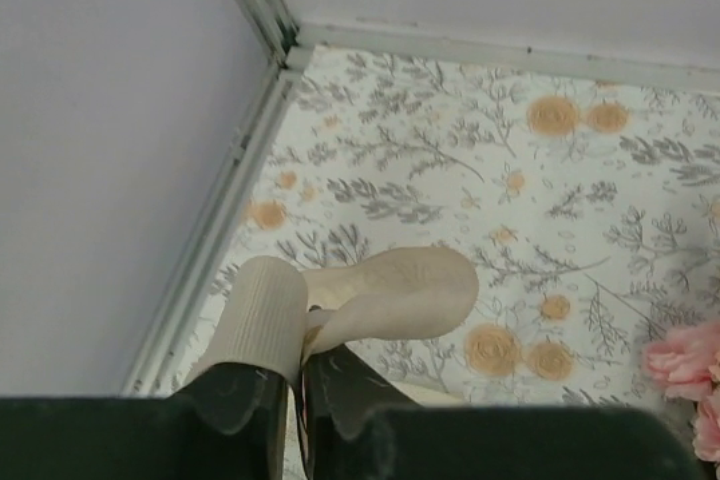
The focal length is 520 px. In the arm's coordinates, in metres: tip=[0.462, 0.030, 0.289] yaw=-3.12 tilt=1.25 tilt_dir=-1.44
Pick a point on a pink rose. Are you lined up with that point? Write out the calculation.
Pink rose: at (679, 363)
Spot straight below the gripper: (406, 399)
Gap right in the picture ~ 0.167 m
Gap up in the picture ~ 0.013 m
Picture right, in the arm's axes = (cos(yaw), sin(yaw)) = (cos(-3.12), sin(-3.12)) = (-1.000, -0.022)
Picture up, in the arm's axes = (-sin(yaw), cos(yaw)) = (0.022, -1.000)
Move = gap right * picture right + gap up * picture up = 0.167 * (-1.000, -0.022) + 0.013 * (0.022, -1.000) = (-0.167, -0.017) m
Goal = tip + move = (0.462, 0.030) + (-0.167, -0.017) = (0.295, 0.013) m
Distance to move = sqrt((-0.167)**2 + (-0.017)**2) = 0.168 m
Lined up (within 0.02 m)? 0.168 >= 0.02, so no
